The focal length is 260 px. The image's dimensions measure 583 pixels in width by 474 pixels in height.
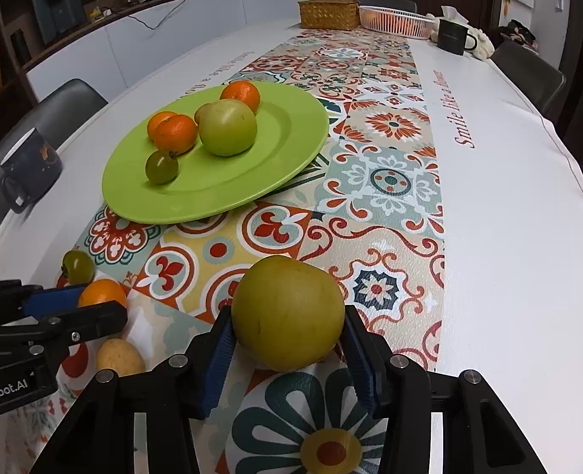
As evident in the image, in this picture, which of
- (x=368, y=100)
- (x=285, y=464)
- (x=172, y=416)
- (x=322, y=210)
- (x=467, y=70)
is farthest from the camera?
(x=467, y=70)

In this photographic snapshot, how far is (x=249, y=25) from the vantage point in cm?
139.5

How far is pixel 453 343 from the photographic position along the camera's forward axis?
115 millimetres

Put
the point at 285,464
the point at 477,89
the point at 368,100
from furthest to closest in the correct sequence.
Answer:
the point at 477,89
the point at 368,100
the point at 285,464

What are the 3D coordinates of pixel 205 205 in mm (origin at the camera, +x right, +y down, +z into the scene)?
(-54, -20, 158)

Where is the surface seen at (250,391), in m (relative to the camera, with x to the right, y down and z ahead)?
(-0.020, 0.076, 0.111)

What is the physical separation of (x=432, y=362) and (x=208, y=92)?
340 millimetres

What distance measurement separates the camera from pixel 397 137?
0.220 m

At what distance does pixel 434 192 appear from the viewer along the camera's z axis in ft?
0.582

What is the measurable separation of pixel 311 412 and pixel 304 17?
866 mm

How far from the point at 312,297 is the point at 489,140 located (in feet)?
0.963

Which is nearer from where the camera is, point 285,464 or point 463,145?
point 285,464

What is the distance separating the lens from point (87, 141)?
0.997 feet

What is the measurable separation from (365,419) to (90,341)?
17.5 centimetres

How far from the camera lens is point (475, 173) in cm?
18.9

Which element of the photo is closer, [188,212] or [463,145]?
[188,212]

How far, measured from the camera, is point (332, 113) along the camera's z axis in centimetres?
25.1

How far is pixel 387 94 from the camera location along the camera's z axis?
0.279 m

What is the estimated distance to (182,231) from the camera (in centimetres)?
17.3

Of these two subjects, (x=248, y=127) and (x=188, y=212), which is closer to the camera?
(x=188, y=212)

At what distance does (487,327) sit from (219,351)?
0.481 feet

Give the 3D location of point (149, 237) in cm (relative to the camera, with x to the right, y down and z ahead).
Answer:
(-10.5, 0.0, 17.4)
